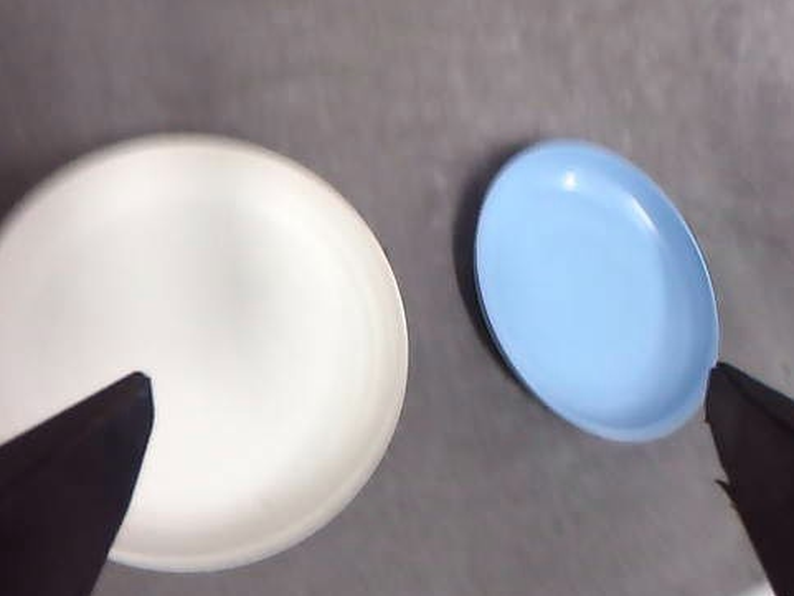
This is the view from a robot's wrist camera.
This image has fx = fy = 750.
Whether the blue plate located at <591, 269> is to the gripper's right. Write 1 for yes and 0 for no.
1
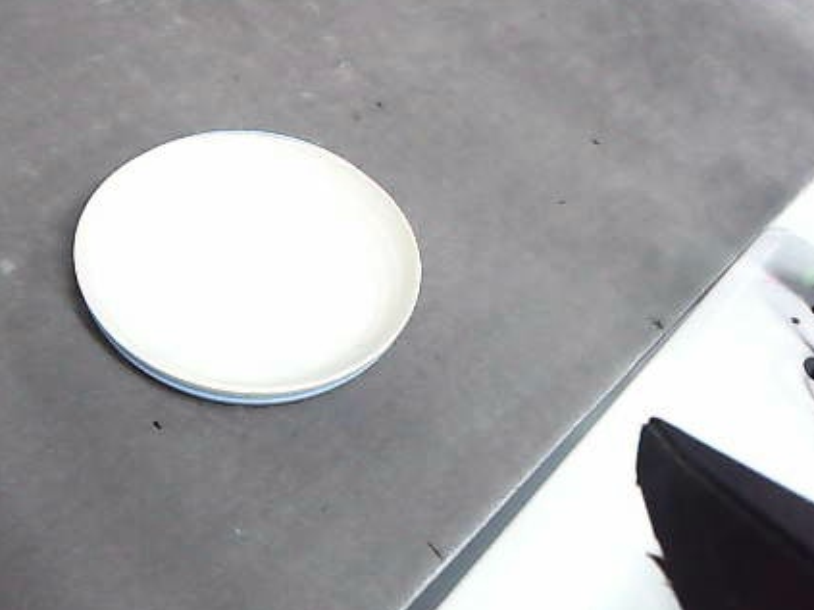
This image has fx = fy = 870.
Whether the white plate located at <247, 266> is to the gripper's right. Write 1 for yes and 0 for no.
0
